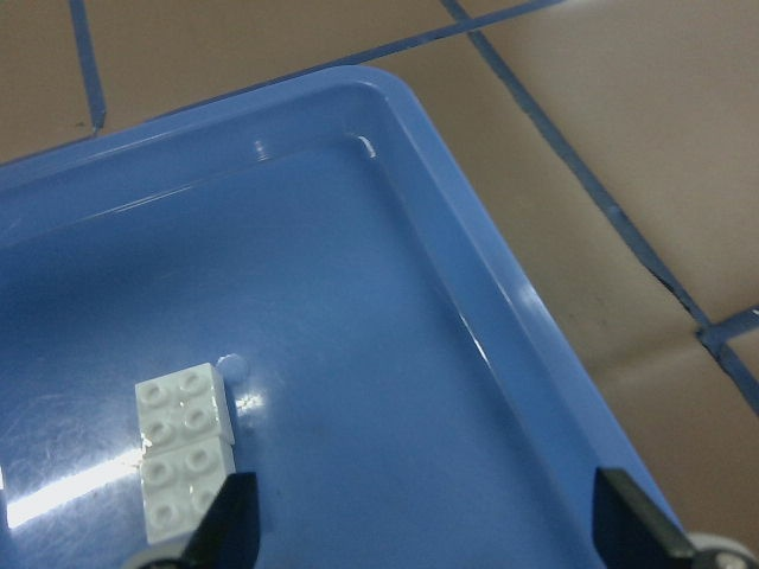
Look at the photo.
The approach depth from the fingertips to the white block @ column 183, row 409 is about 6.5 centimetres.
